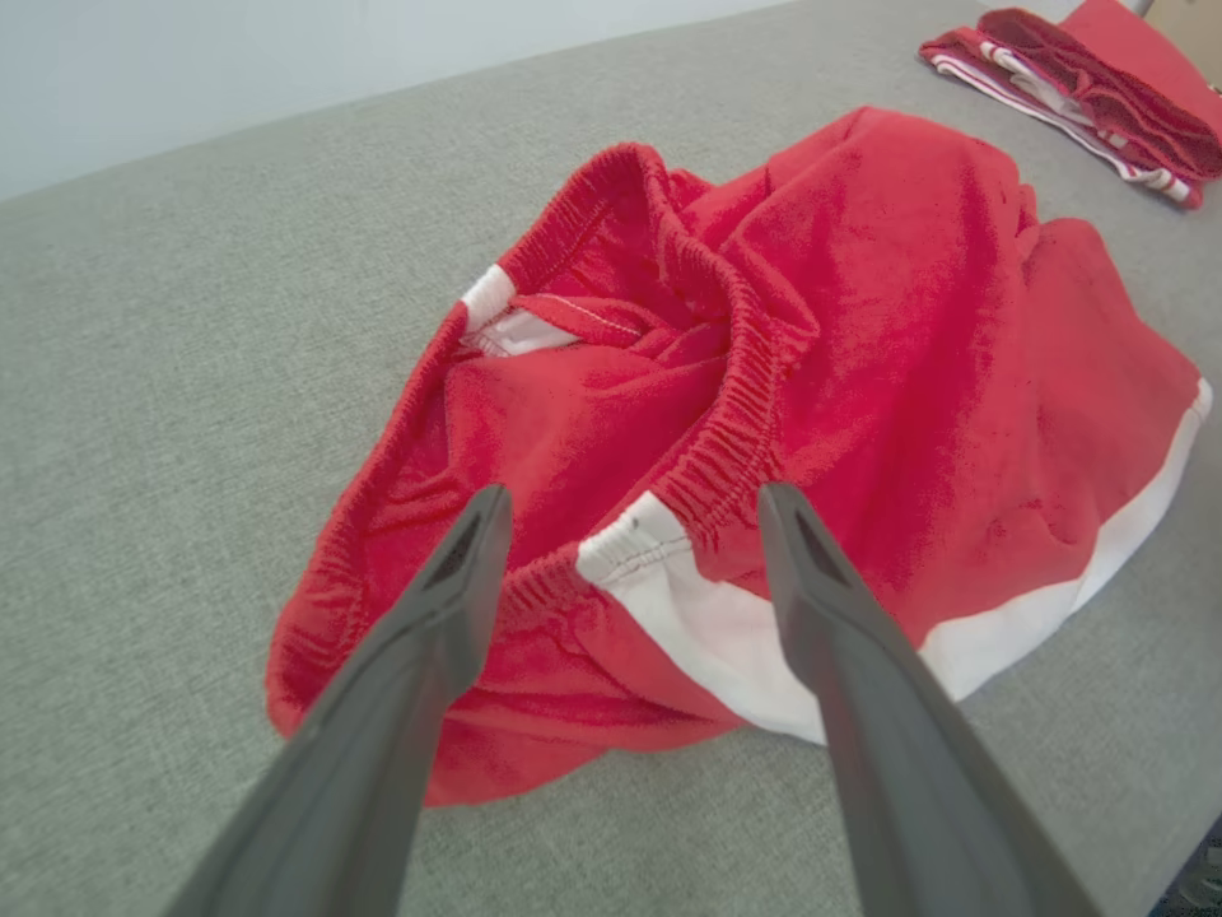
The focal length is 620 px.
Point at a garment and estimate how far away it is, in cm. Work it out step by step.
Location: (895, 331)
Edge pixels: (670, 170), (771, 730)
Span in pixels = √((771 - 670)² + (730 - 170)²) = 569 px
Actual span ≈ 16.5 cm
Depth = focal length × actual span / span in pixels = 620 × 16.5 / 569 = 18.0 cm
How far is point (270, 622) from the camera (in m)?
0.162
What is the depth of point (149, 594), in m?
0.163
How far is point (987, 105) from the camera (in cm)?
34.9
